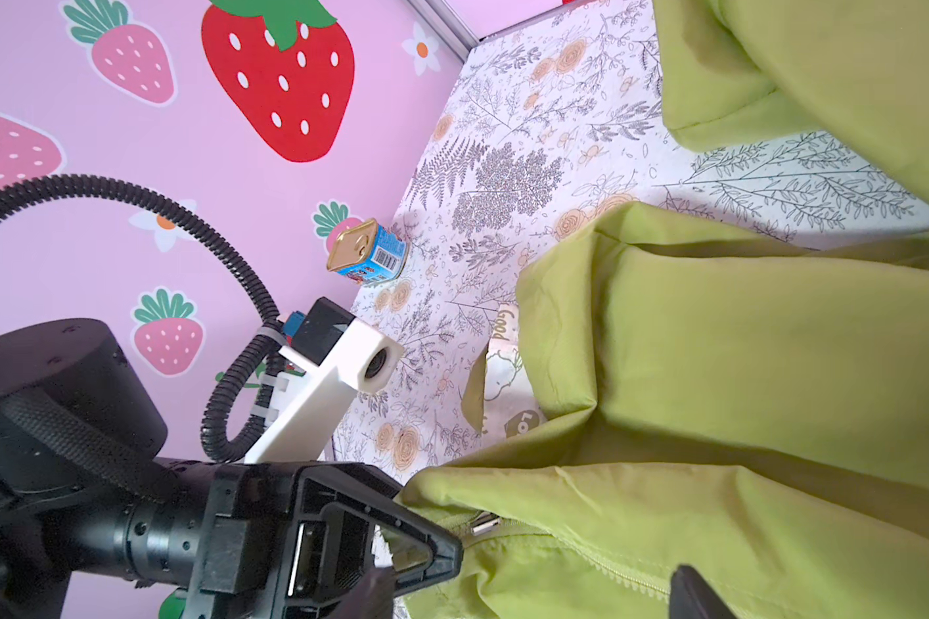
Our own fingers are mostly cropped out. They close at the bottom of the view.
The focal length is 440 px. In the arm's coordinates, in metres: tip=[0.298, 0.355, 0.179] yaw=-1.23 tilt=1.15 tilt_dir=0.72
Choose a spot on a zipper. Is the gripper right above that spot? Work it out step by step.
Zipper: pixel (479, 526)
Spot straight below the gripper: (748, 611)
Error right in the picture ≈ -0.105 m
Error up in the picture ≈ 0.037 m
Picture right, in the arm's axes = (cos(yaw), sin(yaw)) = (cos(-1.23), sin(-1.23)) = (0.334, -0.942)
Picture up, in the arm's axes = (-sin(yaw), cos(yaw)) = (0.942, 0.334)
Move = error right * picture right + error up * picture up = -0.105 * (0.334, -0.942) + 0.037 * (0.942, 0.334) = (0.000, 0.111) m
Target = tip + move = (0.298, 0.355) + (0.000, 0.111) = (0.298, 0.466) m
Distance to move = sqrt(0.000^2 + 0.111^2) = 0.111 m
Lined up (within 0.02 m)? 0.111 >= 0.02, so no
